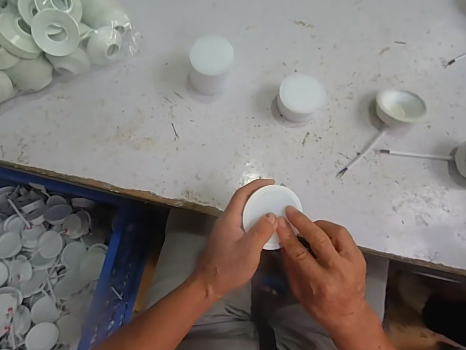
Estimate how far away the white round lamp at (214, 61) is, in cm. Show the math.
Edge pixels: (211, 35), (211, 95)
Physical size ≈ 8.7 cm
Size in pixels = 95 − 35 = 60 px
Focal length ≈ 290 px
Distance from the camera = focal length × physical size / size in pixels = 290 × 8.7 / 60 = 42.0 cm
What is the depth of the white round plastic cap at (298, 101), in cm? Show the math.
Edge pixels: (301, 73), (301, 122)
Physical size ≈ 7.2 cm
Size in pixels = 122 − 73 = 49 px
Distance from the camera = focal length × physical size / size in pixels = 290 × 7.2 / 49 = 42.6 cm
